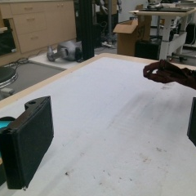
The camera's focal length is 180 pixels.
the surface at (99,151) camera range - 0.282 m
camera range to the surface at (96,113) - 0.374 m
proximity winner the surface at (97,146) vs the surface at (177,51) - the surface at (97,146)
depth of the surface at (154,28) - 3.807 m
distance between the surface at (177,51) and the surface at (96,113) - 2.524 m
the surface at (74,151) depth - 0.284 m
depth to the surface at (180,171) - 0.244 m
